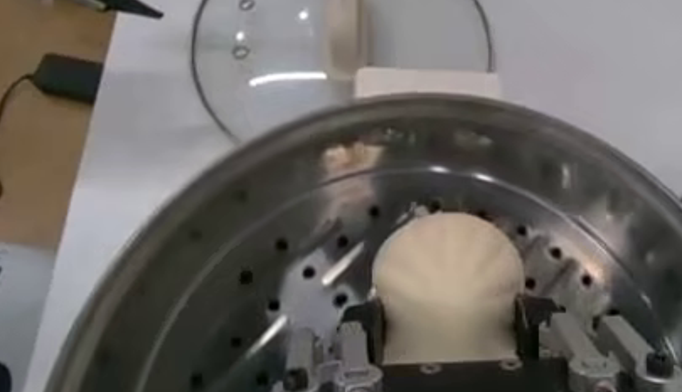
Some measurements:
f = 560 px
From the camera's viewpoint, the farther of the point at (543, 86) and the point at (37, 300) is the point at (37, 300).
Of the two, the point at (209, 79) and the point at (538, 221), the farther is the point at (209, 79).
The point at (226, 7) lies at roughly 21 in from the camera.
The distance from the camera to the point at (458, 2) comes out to 20 in.
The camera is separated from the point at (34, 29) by 58 in.
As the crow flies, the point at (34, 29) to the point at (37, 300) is 31 in.
